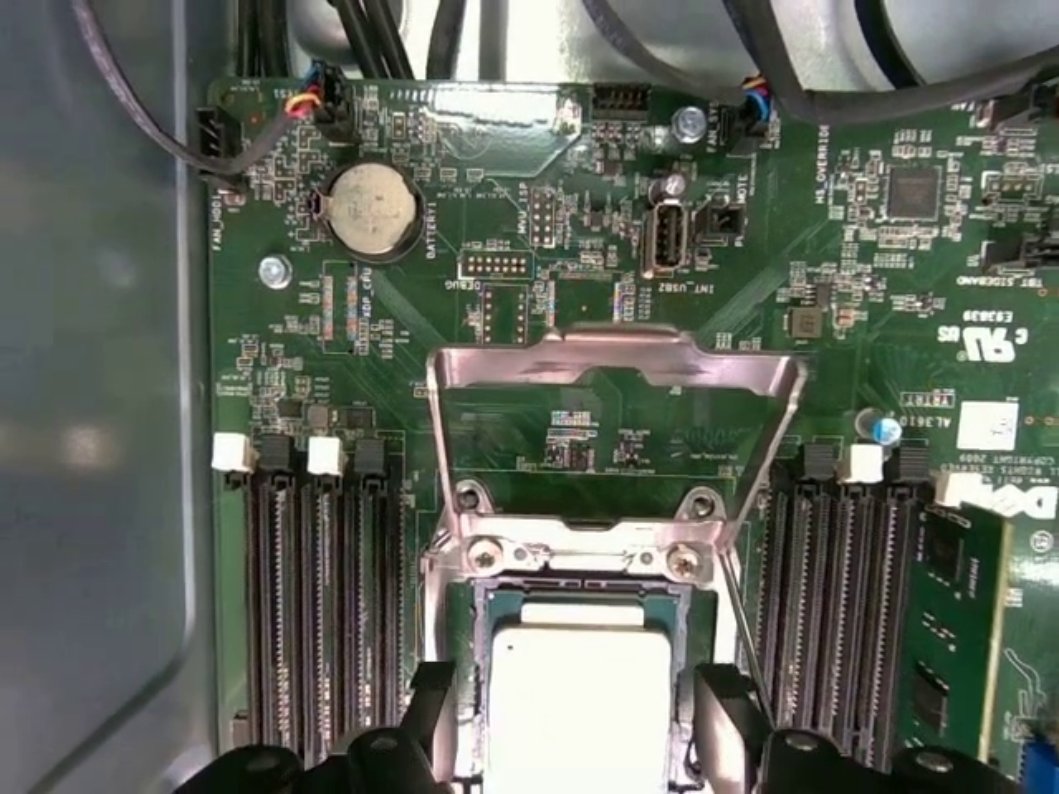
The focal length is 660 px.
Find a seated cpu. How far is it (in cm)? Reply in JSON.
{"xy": [579, 713], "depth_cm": 15.4}
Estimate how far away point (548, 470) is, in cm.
15.7
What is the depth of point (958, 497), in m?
0.136
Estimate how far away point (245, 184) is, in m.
0.151
